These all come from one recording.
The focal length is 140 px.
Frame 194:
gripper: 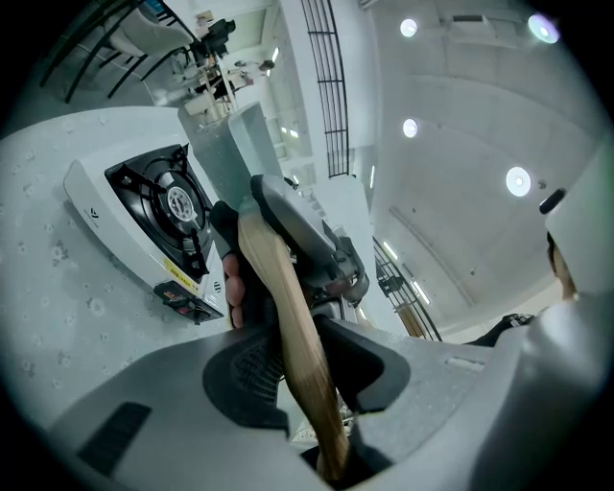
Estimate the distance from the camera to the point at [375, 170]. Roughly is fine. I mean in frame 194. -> 4.7 m
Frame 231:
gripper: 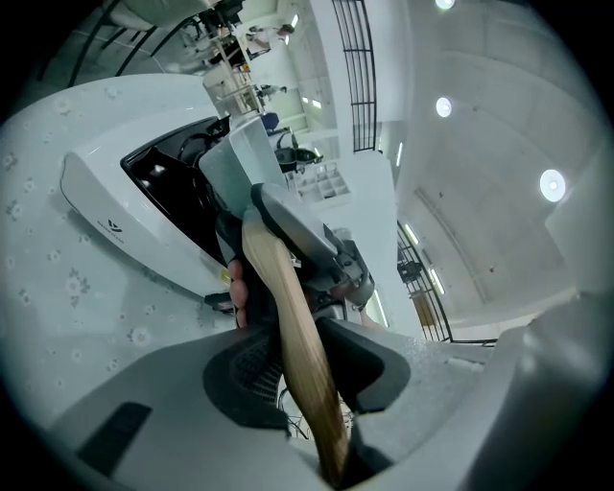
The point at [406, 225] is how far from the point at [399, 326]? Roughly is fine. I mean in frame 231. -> 4.3 m
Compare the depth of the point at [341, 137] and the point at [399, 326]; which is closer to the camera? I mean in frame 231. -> the point at [399, 326]
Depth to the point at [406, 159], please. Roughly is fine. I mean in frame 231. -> 3.9 m
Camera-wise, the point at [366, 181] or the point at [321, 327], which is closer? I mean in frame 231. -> the point at [321, 327]
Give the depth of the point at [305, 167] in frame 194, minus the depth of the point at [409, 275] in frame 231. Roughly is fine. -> 0.7 m
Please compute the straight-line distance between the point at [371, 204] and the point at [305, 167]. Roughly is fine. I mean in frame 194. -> 3.3 m
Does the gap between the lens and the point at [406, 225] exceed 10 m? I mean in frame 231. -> no
